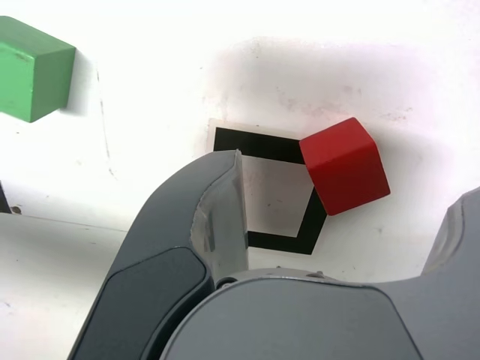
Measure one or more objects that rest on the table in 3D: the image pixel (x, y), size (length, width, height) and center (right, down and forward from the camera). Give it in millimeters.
1. red cube: [343, 161]; [41, 39, 40]; [65, -11, 191] mm

